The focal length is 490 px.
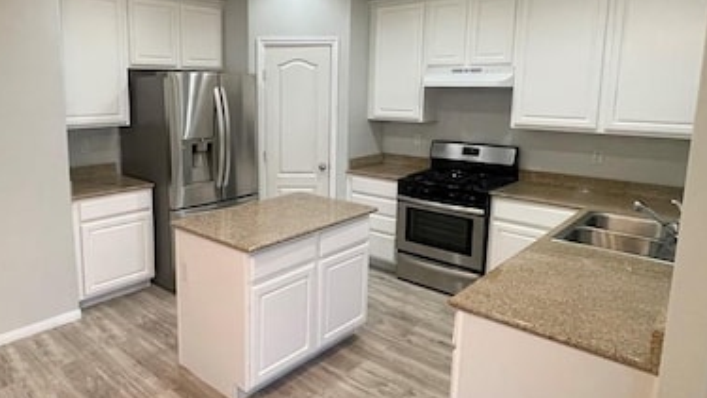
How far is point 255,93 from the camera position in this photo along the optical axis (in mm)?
4208

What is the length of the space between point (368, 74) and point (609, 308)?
329cm

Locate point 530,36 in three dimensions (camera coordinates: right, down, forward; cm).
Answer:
(131, -124, 382)

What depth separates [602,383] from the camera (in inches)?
64.9

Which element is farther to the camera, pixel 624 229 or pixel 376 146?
pixel 376 146

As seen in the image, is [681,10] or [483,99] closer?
[681,10]

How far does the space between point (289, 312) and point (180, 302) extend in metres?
0.64

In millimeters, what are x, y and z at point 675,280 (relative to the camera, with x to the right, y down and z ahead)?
(758, 185, 1308)

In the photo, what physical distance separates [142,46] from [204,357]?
247cm

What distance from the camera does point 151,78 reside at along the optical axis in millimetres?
3545

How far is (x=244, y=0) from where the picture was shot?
4.13 meters

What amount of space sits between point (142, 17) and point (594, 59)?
3.39 m

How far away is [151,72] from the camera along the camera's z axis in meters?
3.76

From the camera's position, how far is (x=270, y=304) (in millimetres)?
2560

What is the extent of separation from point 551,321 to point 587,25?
2.65m

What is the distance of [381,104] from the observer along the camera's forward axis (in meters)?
4.63

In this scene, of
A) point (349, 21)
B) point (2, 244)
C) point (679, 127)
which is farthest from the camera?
point (349, 21)

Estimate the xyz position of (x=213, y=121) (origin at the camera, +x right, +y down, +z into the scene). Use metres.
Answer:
(-1.14, -0.63, 3.82)

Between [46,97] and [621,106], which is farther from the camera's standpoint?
[621,106]

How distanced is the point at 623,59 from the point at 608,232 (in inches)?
51.9

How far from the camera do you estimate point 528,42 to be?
3831 mm

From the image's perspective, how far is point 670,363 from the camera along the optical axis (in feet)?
4.43

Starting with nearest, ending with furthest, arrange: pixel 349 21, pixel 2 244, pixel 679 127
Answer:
pixel 2 244
pixel 679 127
pixel 349 21
